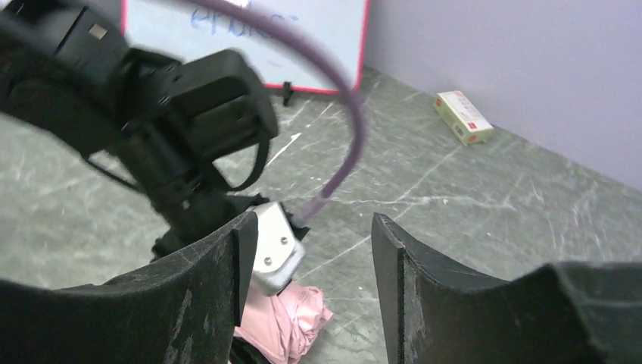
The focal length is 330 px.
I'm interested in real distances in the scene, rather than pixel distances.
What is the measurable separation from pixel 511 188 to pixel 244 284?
0.55m

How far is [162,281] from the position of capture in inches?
2.83

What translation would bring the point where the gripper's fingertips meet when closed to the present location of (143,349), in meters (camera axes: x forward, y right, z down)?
(-0.089, -0.028, 0.013)

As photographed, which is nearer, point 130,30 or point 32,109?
point 32,109

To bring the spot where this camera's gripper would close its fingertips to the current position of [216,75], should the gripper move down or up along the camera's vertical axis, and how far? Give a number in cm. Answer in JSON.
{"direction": "up", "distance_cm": 8.8}

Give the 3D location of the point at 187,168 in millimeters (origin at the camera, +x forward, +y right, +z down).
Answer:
(255, -109, -9)

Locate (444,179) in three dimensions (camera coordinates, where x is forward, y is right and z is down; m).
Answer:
(0.540, 0.193, -0.002)

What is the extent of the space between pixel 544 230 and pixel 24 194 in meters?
0.73

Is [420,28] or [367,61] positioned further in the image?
[367,61]

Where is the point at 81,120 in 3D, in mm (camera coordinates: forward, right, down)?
(199, -150, -37)

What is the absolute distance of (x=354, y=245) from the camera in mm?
439

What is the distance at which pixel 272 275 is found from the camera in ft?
0.76

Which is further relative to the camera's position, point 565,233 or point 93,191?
point 565,233

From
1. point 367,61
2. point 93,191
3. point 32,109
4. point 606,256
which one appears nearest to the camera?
point 32,109

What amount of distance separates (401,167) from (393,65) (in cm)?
27.2

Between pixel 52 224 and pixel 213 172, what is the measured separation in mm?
278

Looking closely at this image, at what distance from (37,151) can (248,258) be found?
0.51 m

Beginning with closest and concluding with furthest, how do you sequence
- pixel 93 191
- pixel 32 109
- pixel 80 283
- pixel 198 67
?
pixel 32 109 < pixel 198 67 < pixel 80 283 < pixel 93 191

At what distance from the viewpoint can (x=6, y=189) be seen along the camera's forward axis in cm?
41.8

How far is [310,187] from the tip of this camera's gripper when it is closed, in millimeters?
341

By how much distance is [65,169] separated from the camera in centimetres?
45.0

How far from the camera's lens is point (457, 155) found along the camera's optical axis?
58.2 cm

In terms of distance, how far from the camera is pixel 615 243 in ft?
1.66

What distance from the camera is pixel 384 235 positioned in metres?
0.12

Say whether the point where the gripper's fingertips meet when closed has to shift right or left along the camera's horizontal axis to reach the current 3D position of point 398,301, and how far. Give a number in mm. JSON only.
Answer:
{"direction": "right", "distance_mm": 26}

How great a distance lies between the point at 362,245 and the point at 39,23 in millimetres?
375

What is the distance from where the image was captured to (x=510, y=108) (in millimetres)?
626
